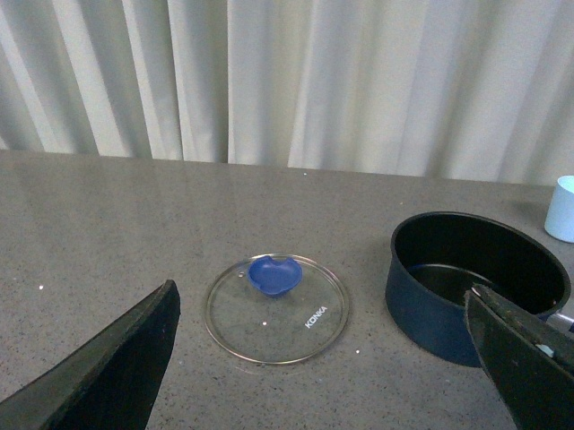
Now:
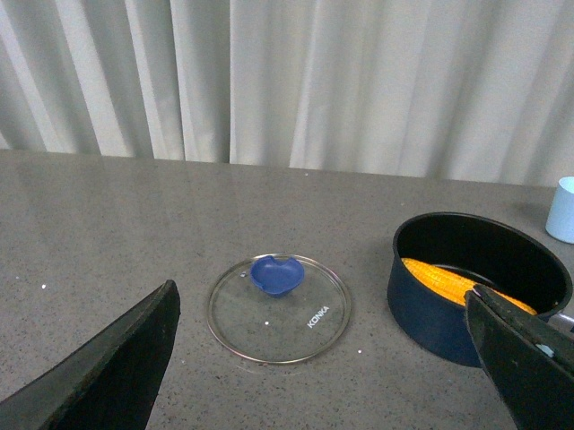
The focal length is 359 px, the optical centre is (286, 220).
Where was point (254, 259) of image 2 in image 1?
[252, 259]
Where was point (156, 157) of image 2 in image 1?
[154, 157]
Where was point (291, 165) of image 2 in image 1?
[289, 164]
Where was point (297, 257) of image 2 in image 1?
[295, 257]
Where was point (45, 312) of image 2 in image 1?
[42, 313]
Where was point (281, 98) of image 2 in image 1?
[279, 97]
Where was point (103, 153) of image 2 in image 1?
[101, 153]
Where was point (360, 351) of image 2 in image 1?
[358, 351]
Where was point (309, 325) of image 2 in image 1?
[307, 325]
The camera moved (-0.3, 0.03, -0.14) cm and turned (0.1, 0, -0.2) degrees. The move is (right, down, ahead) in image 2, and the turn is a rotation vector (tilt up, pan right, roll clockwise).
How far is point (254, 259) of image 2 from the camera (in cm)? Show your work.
In image 1: (252, 259)
Lens distortion: small
Corrected for the turn = (252, 259) rotated by (-0.1, 0, 0.2) degrees = (252, 260)
Shift in x = 252 - 254 = -2 px, too small to triangulate
Estimated depth: about 49.0 cm
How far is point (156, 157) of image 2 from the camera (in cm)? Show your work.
In image 1: (154, 157)
Lens distortion: small
Corrected for the turn = (154, 157) rotated by (-0.1, 0, 0.2) degrees = (154, 157)
Shift in x = 154 - 156 = -2 px, too small to triangulate
Estimated depth: about 78.2 cm
